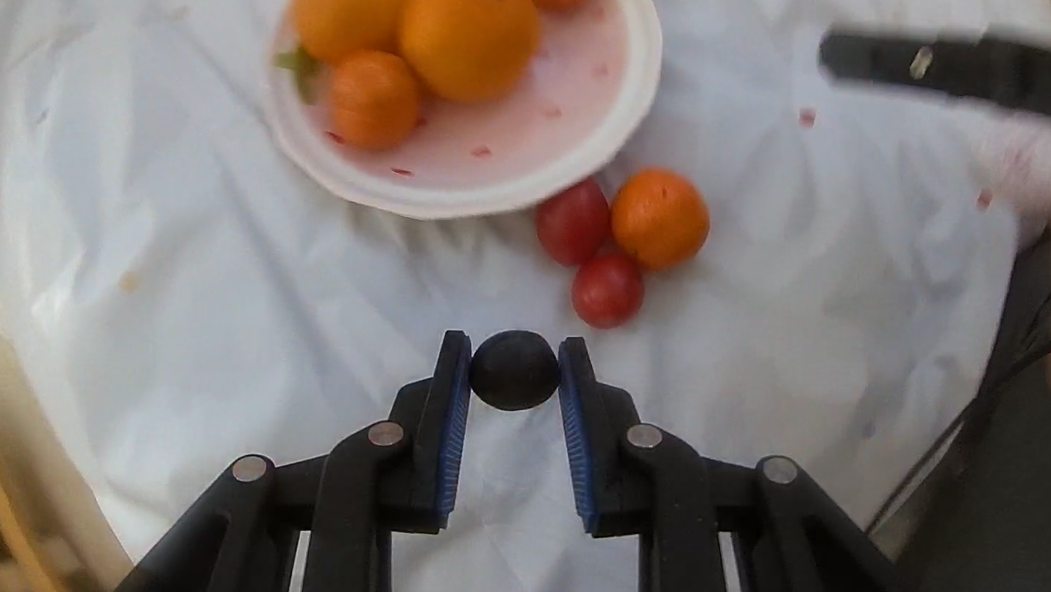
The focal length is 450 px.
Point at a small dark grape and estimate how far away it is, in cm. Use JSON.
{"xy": [514, 370], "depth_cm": 11.0}
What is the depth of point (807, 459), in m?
0.170
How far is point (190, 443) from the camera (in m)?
0.163
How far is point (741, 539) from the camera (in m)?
0.057
